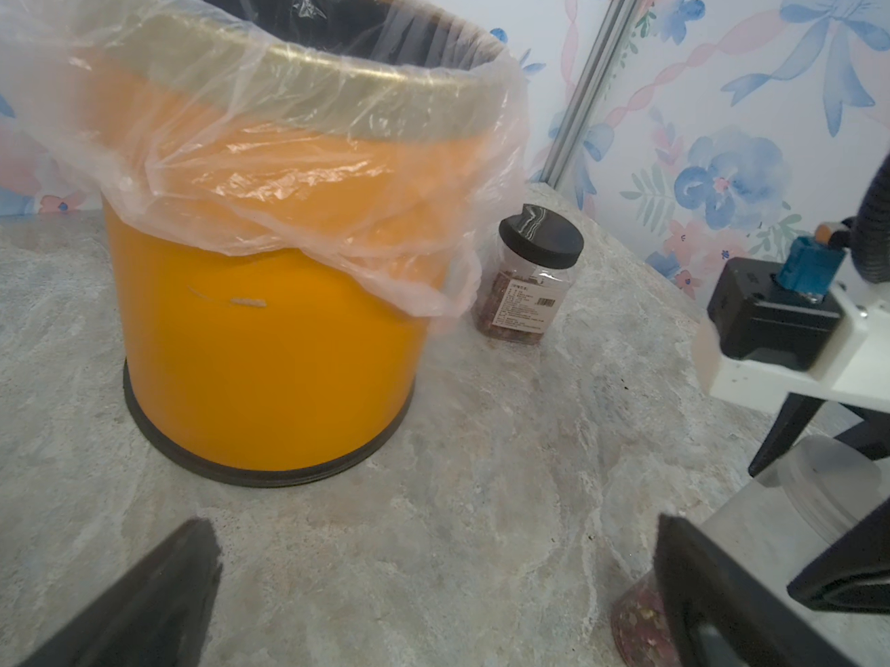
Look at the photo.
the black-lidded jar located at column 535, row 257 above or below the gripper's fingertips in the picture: above
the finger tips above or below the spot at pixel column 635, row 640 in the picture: above
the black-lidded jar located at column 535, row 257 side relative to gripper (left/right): right
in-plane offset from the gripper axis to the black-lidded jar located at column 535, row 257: right by 9 centimetres and down by 9 centimetres
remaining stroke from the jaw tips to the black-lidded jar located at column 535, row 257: 33 centimetres
